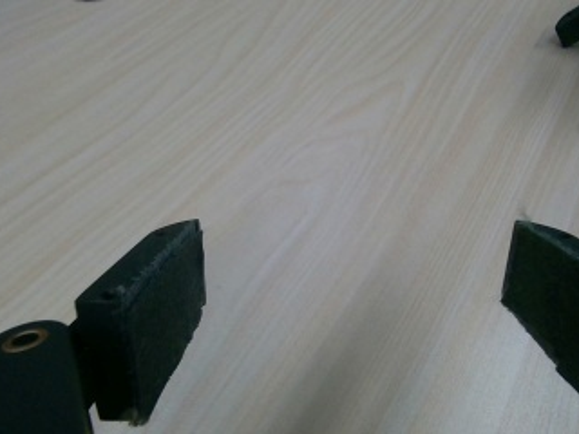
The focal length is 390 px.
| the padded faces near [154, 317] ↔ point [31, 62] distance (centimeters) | 30.6 |
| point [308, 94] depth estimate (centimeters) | 26.6 |
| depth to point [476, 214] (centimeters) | 20.8 |
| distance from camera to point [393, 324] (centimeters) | 17.8 |
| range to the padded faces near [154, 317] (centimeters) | 7.4 |
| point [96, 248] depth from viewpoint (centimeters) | 20.8 |
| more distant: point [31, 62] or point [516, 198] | point [31, 62] |
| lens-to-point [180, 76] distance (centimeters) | 28.2 |
